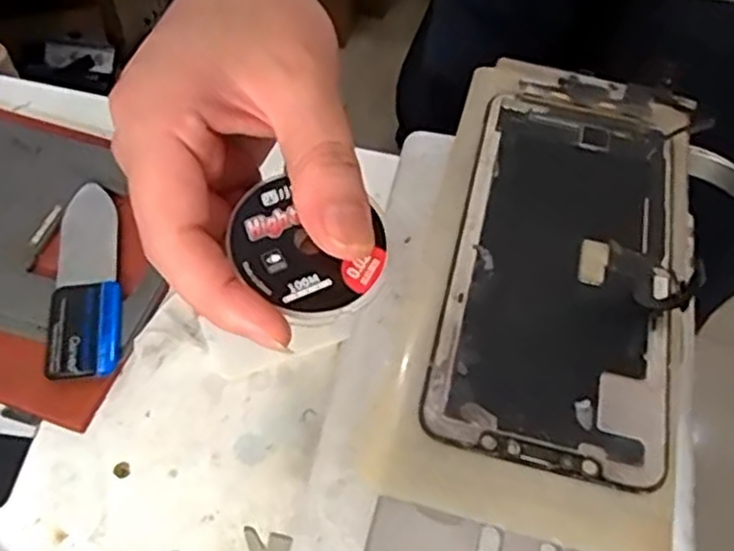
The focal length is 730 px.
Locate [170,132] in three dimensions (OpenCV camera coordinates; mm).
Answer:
(-56, -40, 208)

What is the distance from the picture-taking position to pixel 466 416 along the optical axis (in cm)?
19.7

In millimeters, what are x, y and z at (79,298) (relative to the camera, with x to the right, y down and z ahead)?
(-149, 12, 381)

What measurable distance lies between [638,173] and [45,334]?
0.29 metres

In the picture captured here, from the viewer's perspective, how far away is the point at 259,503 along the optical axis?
33.8 centimetres

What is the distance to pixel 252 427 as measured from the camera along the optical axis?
0.36m

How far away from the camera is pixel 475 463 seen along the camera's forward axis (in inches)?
7.52

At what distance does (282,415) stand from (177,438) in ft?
0.17

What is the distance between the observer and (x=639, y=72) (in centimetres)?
52.3

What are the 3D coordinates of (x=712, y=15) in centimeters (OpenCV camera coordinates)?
(23.6, -17.7, 50.2)

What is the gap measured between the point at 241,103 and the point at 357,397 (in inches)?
4.65

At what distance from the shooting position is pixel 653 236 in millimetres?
236

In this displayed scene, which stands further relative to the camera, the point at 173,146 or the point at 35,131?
the point at 35,131

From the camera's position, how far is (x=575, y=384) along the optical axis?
20.5 centimetres

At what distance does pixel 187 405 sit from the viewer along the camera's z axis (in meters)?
0.36

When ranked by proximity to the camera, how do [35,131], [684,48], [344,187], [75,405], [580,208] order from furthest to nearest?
1. [684,48]
2. [35,131]
3. [75,405]
4. [580,208]
5. [344,187]

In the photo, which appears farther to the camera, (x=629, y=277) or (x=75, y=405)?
(x=75, y=405)

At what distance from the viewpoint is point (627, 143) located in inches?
10.16

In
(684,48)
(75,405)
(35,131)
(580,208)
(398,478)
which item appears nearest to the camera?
(398,478)

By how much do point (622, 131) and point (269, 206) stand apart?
0.427 ft

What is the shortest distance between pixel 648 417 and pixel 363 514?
0.343ft

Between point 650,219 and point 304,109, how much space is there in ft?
0.39
